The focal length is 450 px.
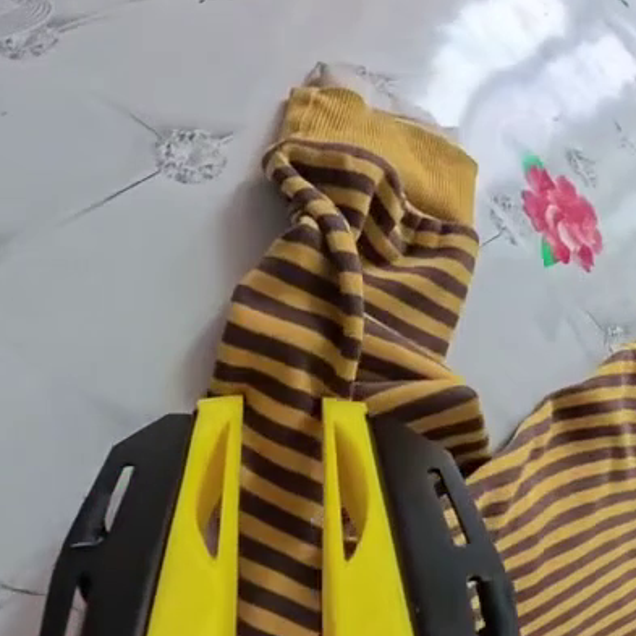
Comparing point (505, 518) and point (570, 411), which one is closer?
point (505, 518)

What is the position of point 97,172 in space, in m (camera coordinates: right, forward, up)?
(-0.087, 0.169, 0.062)

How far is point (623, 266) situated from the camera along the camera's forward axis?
0.927 ft

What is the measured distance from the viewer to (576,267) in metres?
0.26

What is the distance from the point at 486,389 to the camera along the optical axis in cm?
20.8

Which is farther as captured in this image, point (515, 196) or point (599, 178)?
point (599, 178)

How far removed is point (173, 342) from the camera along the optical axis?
0.16 m

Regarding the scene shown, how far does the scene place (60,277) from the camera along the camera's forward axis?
0.15 meters

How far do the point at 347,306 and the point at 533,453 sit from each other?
12.4cm

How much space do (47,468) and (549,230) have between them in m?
0.28

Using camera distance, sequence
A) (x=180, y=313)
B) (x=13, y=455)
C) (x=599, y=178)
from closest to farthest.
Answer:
(x=13, y=455) → (x=180, y=313) → (x=599, y=178)

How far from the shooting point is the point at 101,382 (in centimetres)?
14.8

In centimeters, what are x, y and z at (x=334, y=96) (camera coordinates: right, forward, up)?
(0.9, 21.3, 10.9)

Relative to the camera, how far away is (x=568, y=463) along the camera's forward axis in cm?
20.7

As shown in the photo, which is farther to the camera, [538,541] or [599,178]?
[599,178]

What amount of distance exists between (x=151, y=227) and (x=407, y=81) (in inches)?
6.72

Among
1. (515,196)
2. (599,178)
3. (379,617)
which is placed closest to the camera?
(379,617)

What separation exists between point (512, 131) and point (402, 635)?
0.29m

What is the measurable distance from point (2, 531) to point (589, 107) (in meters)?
0.47

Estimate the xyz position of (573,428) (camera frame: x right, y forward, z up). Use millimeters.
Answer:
(134, 212, -52)

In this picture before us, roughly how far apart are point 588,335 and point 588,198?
0.10 m

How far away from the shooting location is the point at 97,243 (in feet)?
0.53

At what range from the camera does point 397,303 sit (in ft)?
0.60
